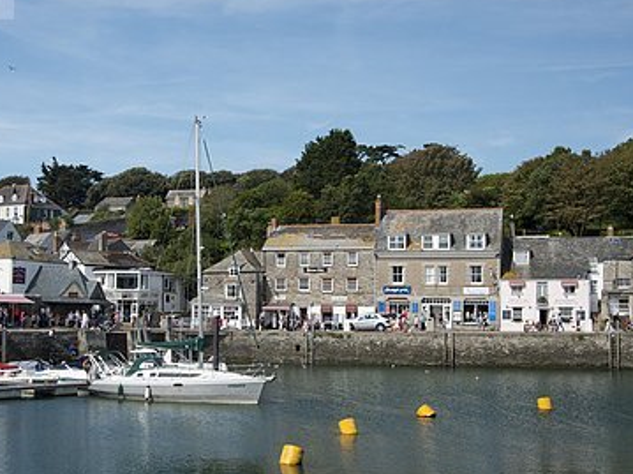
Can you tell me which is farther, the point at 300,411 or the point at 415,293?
the point at 415,293

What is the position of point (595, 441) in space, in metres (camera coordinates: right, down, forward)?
(10.12, 7.44, 35.70)

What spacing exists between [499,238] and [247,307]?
2017 cm

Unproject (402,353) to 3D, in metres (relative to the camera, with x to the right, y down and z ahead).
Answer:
(5.73, 7.74, 64.73)

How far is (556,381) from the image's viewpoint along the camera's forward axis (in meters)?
55.3

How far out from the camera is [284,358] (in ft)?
218

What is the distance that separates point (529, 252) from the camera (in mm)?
72523

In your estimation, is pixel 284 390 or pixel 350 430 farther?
pixel 284 390

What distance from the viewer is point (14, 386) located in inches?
1792

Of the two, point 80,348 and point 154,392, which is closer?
point 154,392

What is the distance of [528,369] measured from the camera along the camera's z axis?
6230cm

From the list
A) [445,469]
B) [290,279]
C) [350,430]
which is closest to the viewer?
[445,469]

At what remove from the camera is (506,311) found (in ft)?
234

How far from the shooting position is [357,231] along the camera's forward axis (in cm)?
7751

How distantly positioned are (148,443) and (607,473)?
15.5m

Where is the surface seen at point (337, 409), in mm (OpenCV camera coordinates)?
(923, 7597, 42674)

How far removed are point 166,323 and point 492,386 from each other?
28.7m

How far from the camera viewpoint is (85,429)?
1462 inches

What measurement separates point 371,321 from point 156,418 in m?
31.7

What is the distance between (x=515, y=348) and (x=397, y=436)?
29.0 metres

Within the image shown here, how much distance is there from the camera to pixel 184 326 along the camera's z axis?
72.8 metres

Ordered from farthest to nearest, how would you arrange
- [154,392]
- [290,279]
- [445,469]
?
[290,279]
[154,392]
[445,469]

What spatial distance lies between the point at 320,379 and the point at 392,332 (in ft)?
38.3
